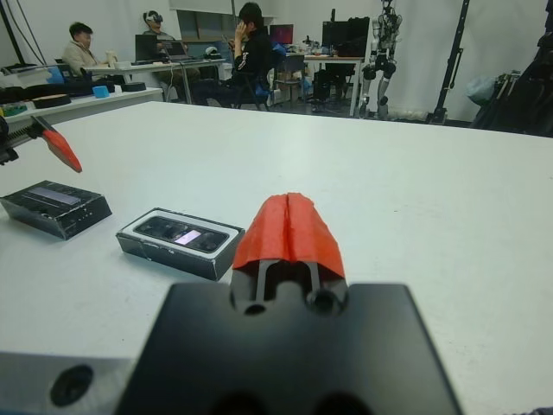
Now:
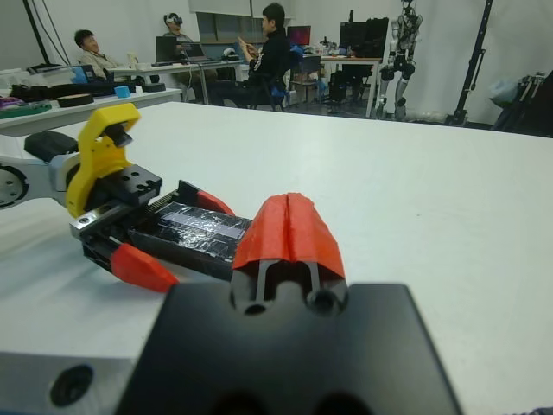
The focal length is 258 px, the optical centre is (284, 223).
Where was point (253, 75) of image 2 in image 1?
[236, 74]
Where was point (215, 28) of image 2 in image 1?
[196, 27]
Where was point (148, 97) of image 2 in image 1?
[127, 96]
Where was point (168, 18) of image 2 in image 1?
[148, 16]
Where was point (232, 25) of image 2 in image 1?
[214, 23]
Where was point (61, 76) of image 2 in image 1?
[37, 76]
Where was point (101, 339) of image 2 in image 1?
[80, 345]
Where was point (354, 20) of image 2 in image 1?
[336, 19]
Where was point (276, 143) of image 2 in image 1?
[258, 143]
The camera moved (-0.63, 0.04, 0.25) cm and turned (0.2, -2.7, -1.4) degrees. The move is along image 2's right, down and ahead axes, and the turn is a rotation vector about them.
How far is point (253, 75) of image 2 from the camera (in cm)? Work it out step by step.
Match in image 1: (236, 74)
Lens distortion: small
Without the rotation = (236, 74) rotated by (-0.2, 2.7, 1.4) degrees = (252, 75)
Disparity in x = 252 - 253 = -1 px, too small to triangulate
Depth by eye ≈ 228.3 cm
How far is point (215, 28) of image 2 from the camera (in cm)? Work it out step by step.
Match in image 1: (196, 27)
Lens distortion: small
Without the rotation = (196, 27) rotated by (-0.2, 2.7, 1.4) degrees = (214, 29)
Disparity in x = 214 - 215 = -1 px, too small to triangulate
Depth by eye ≈ 328.9 cm
